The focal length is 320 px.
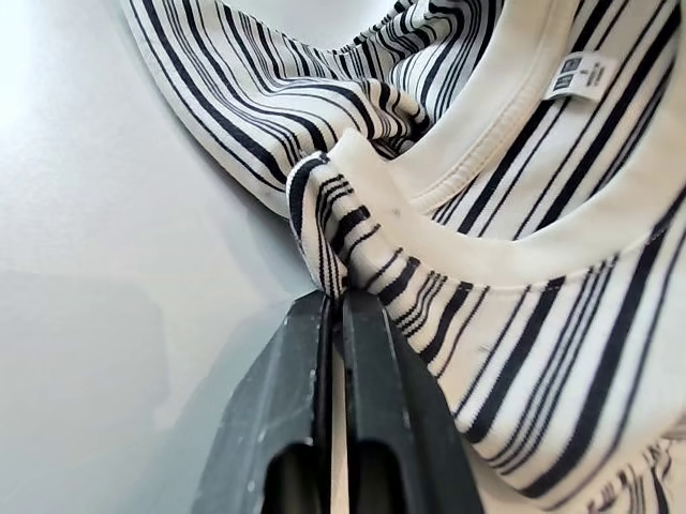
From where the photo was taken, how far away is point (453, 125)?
0.407ft

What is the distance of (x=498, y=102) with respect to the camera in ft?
0.406

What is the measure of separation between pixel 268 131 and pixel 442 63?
0.095 meters

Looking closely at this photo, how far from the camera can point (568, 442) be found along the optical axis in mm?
89

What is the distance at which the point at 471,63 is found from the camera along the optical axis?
0.477ft

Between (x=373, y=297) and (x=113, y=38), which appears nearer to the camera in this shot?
(x=373, y=297)

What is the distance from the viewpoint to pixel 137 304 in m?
0.087

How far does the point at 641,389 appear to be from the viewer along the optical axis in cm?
8.7

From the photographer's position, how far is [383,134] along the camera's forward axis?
0.435 feet

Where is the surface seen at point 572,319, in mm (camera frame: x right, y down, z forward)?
(70, 13, 98)

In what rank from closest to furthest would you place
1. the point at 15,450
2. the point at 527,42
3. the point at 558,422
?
the point at 15,450 → the point at 558,422 → the point at 527,42

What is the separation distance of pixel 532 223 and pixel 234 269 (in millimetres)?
100

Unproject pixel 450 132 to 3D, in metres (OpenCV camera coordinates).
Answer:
(0.042, -0.054, 0.124)

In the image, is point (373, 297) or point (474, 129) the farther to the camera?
point (474, 129)

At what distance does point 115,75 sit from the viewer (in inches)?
4.70

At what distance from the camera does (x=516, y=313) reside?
0.101 m

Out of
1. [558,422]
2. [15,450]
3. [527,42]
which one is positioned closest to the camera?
[15,450]

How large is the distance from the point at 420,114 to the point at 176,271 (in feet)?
0.399

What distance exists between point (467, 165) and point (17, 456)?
0.490ft

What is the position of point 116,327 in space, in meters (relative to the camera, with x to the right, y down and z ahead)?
(-0.057, 0.013, 0.083)

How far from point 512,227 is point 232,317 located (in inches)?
3.81

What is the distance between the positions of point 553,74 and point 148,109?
0.149m
